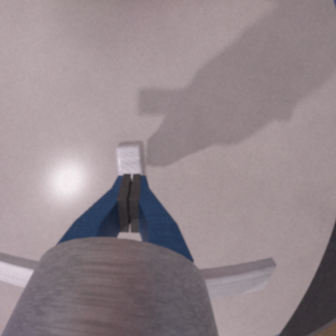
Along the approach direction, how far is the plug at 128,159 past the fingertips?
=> That'd be 1.1 inches.
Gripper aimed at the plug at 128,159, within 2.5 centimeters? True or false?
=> true
